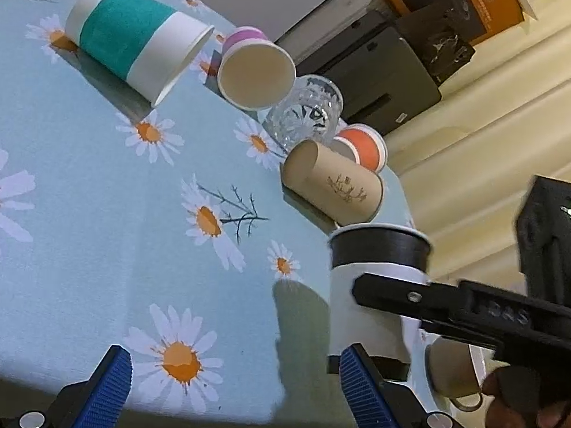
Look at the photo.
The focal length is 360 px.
Dragging the teal-banded cup @ (136, 38) to the right in the image: away from the centre or toward the centre?
=> toward the centre
To nest the brown cup @ (334, 185) onto the teal-banded cup @ (136, 38), which horizontal direction must the brown cup @ (334, 185) move as the camera sees it: left or right?
=> left
From the camera's view, does putting your hand on the right side of the pink cup @ (253, 66) and pushing move the pink cup @ (253, 66) toward the orange cup @ (363, 144)?
=> no
Someone meant to say 'the left one' of the orange cup @ (363, 144) and the pink cup @ (253, 66), as the camera sees them, but said 'the right one' by mistake. Which did they intend, the orange cup @ (363, 144) or the pink cup @ (253, 66)?
=> the pink cup
Would the pink cup @ (253, 66) need a longer hook than the teal-banded cup @ (136, 38) to pull it in to the camera?
=> yes
If the image is read out row by row starting from the top, is the orange cup @ (363, 144) reached after the pink cup @ (253, 66)?
=> yes
